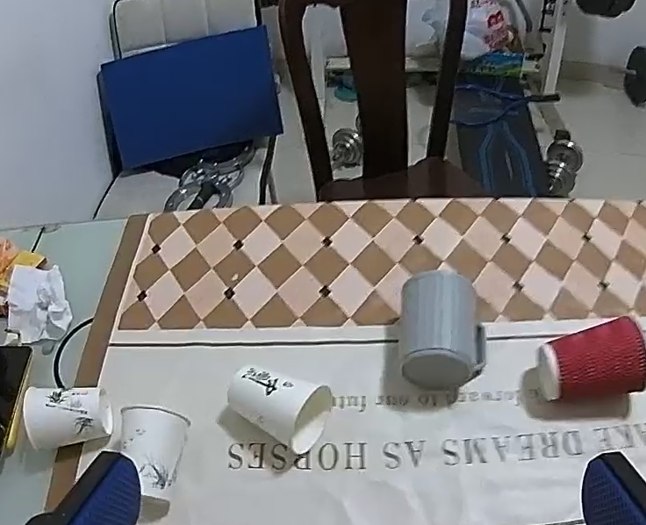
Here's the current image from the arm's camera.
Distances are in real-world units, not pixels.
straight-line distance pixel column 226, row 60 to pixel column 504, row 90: 1.16m.
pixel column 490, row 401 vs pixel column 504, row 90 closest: Pixel column 490, row 401.
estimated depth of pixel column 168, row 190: 1.29m.
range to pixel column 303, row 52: 1.07m.
